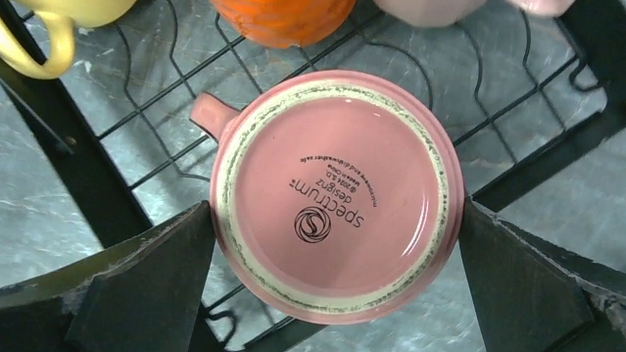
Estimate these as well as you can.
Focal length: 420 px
which is deeper the mug at <337, 183> or the rack at <608, 68>
Reply in plain English.
Answer:
Between the mug at <337, 183> and the rack at <608, 68>, the more distant from the lens is the rack.
how wide the mug at <337, 183> is? Reply in plain English.
Answer:
To grasp the mug at <337, 183>, the gripper must open about 0.081m.
